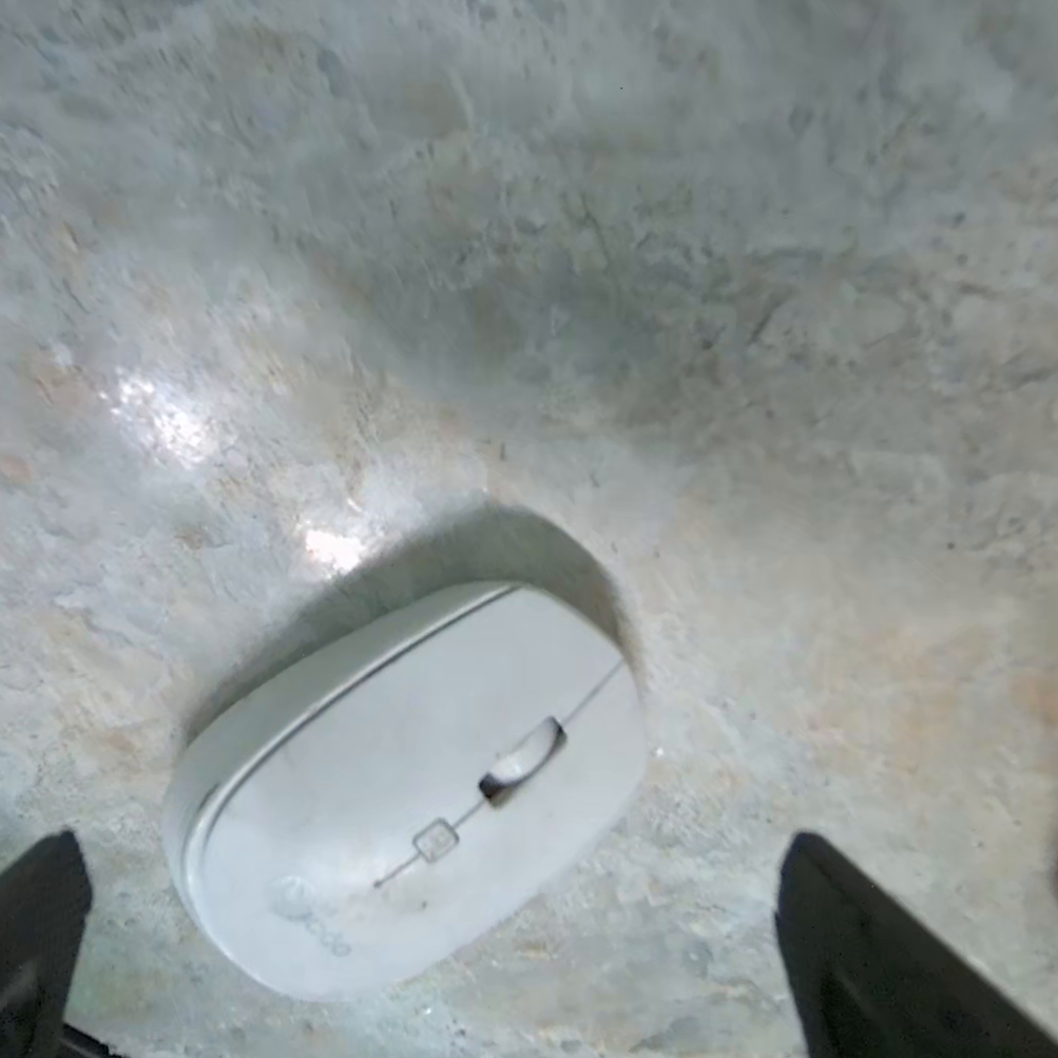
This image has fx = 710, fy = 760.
Lengthwise, the glossy white mouse comes in at around 9 centimeters.
A gripper closing on the glossy white mouse needs an opening of about 6 centimeters.
